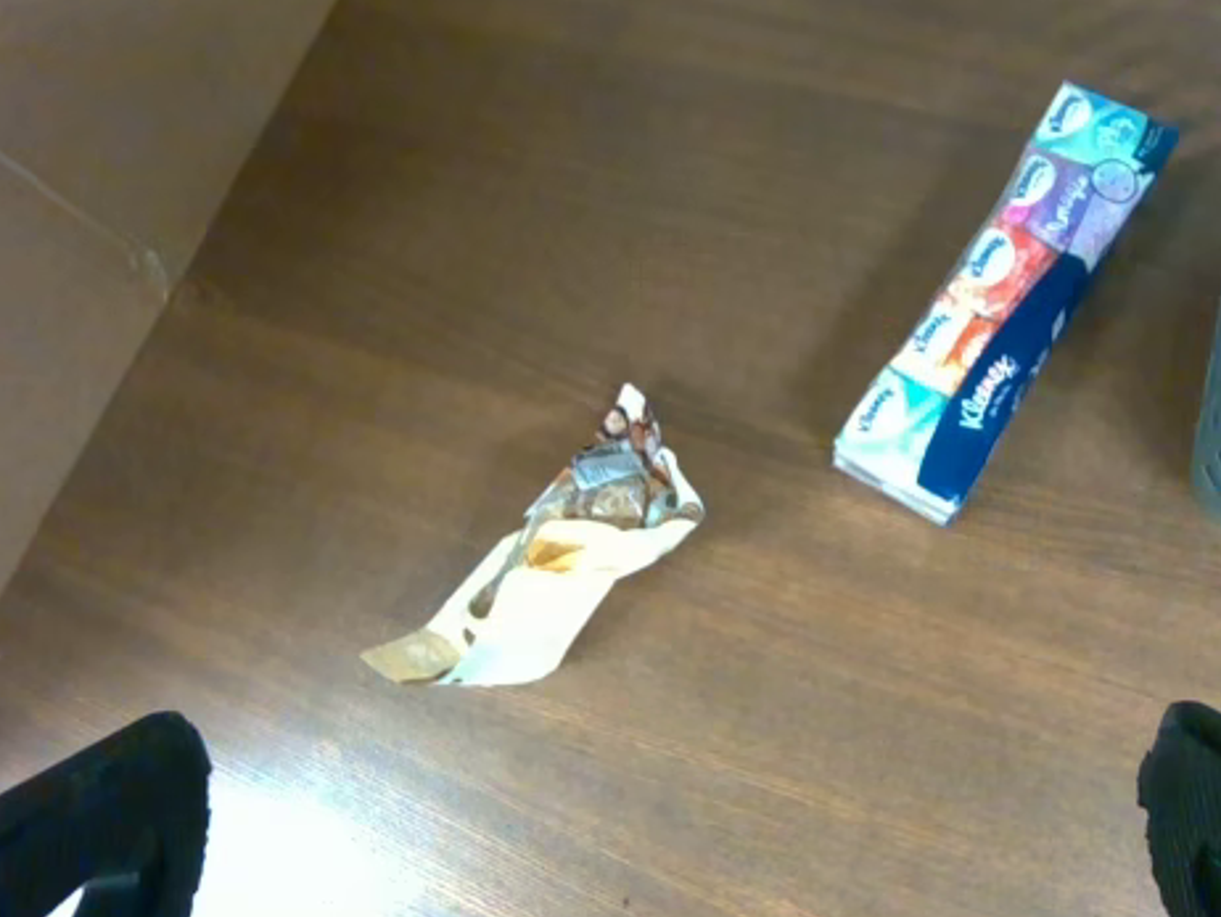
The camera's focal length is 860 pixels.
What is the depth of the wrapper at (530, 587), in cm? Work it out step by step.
Real span ≈ 17.1 cm
Edges: (439, 681), (668, 447)
Span in the image = √((668 - 439)² + (681 - 447)²) = 327 px
Depth = focal length × real span / span in the image = 860 × 17.1 / 327 = 45.0 cm
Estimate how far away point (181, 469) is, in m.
0.57
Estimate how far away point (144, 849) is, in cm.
7.2
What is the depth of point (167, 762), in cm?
7.7
